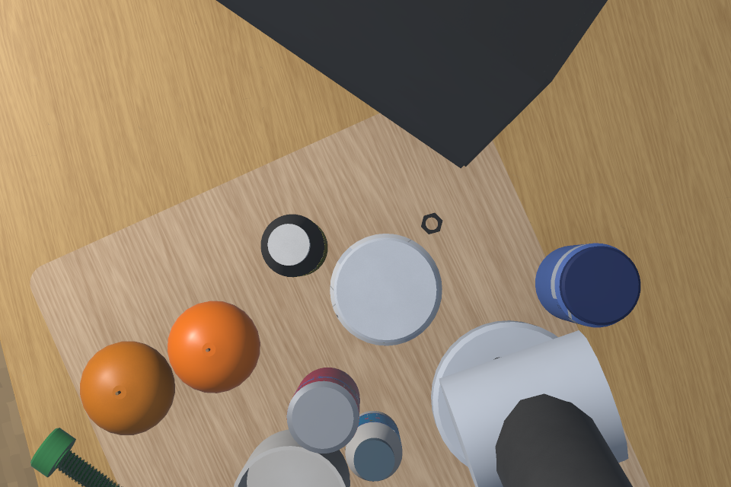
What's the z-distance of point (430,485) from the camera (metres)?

approx. 1.064 m

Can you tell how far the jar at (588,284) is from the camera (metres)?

approx. 0.931 m

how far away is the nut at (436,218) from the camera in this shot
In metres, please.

approx. 1.059 m

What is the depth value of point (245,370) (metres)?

approx. 1.015 m

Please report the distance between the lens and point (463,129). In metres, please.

approx. 0.855 m

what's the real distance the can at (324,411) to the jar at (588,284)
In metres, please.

approx. 0.213 m

